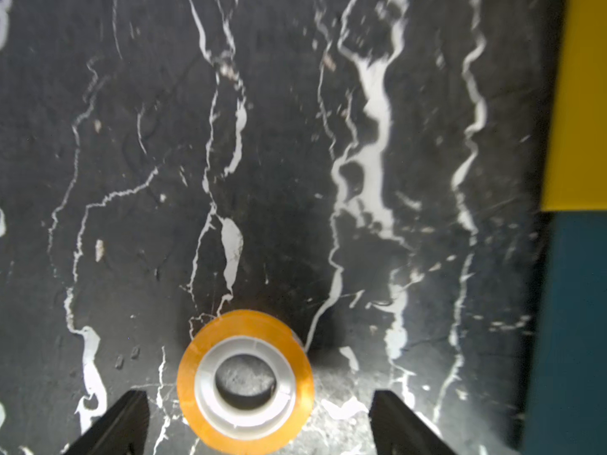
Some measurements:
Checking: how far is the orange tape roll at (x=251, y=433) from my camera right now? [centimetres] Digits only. 10.8
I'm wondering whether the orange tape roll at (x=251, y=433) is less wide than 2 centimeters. nope
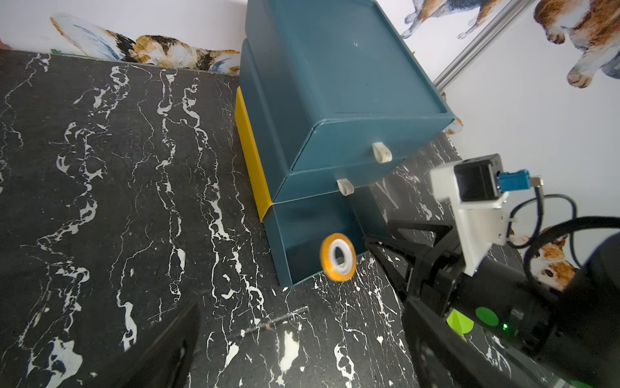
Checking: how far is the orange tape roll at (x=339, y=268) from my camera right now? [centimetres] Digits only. 28.2
